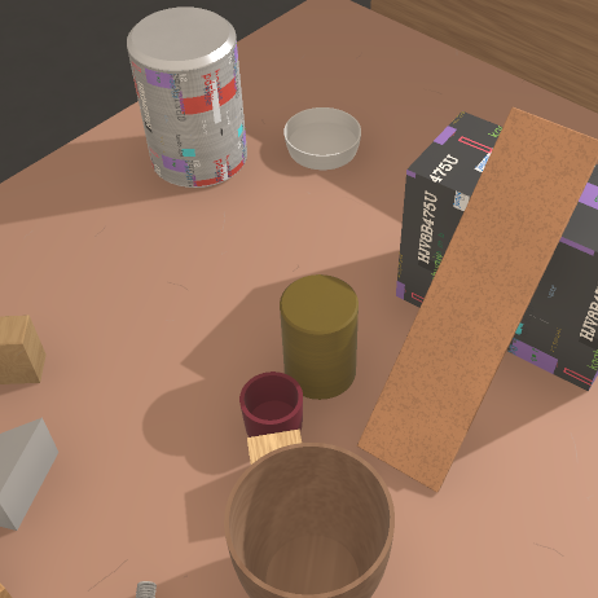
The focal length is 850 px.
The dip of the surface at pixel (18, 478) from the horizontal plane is 90 deg.
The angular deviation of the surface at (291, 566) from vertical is 90 deg.
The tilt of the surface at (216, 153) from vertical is 0 deg.
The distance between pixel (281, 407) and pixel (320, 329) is 6.9 centimeters.
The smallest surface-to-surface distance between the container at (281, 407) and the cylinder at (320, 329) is 0.7 centimeters.
